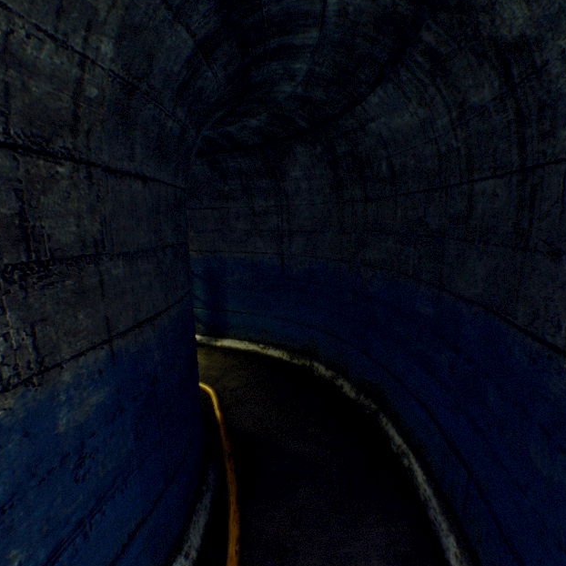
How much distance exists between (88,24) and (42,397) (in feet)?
3.84

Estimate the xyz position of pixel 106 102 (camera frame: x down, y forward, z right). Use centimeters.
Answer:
(-65, 105, -64)

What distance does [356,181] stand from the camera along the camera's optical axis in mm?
3007

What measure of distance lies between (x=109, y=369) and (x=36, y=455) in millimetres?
337

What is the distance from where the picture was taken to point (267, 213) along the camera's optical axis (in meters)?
4.15

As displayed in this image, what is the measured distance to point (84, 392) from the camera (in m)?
1.08

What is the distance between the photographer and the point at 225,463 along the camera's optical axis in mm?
2500

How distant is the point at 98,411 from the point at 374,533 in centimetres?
196

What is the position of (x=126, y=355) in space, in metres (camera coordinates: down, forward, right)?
(0.32, 1.29, -0.69)

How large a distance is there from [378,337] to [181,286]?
2.06 meters

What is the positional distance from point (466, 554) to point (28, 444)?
2262 millimetres

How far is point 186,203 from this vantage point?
1.96 metres

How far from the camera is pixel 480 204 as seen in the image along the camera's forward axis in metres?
1.57

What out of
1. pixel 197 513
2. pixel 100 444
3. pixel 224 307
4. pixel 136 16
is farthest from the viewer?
pixel 224 307

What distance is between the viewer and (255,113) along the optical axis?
2.78 metres

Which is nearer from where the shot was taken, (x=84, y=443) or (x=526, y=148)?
(x=84, y=443)

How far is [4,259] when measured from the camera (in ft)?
2.68

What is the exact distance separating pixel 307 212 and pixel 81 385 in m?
3.16

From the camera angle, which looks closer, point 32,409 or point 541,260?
point 32,409

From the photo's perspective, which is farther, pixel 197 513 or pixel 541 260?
pixel 197 513

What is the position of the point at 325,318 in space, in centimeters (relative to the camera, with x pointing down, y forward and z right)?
(47, 381, 55)

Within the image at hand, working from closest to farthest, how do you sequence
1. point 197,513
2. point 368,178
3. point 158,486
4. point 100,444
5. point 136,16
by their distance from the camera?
point 136,16
point 100,444
point 158,486
point 197,513
point 368,178

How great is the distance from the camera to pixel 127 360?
130 centimetres
